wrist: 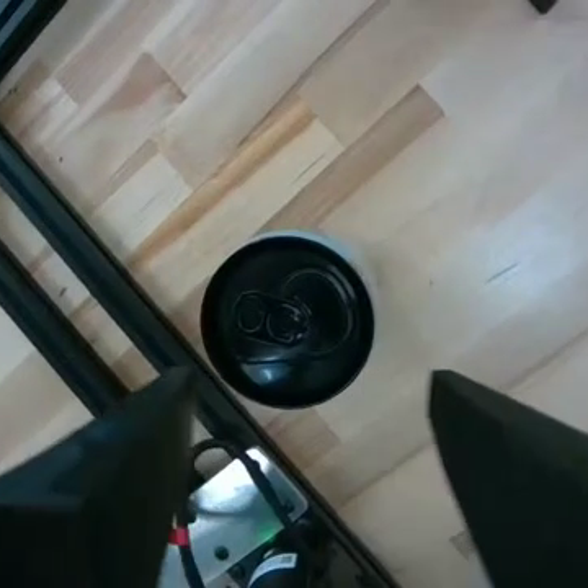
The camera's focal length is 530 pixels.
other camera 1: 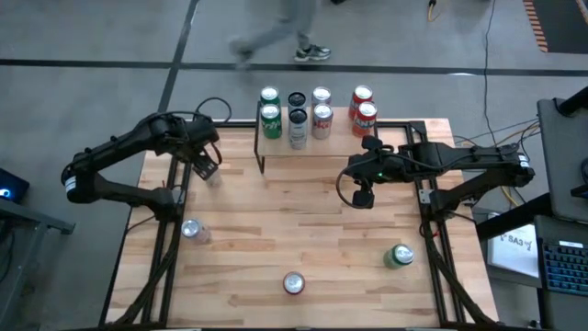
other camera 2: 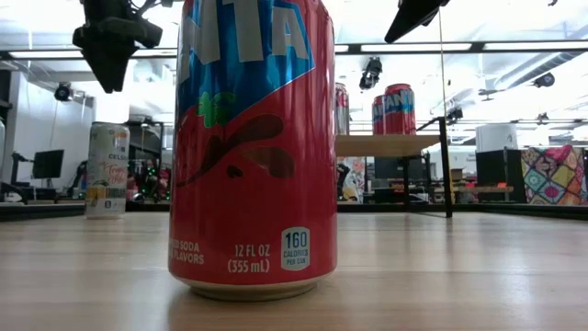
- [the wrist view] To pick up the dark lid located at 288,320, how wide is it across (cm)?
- 5.4 centimetres.
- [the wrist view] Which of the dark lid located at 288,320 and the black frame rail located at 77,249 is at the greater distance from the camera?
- The black frame rail.
